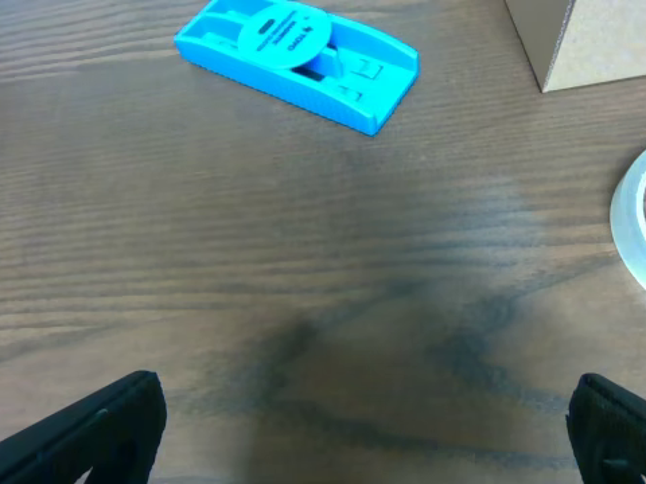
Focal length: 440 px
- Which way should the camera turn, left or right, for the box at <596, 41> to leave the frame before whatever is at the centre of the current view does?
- Left
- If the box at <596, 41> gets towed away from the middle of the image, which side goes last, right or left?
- Left
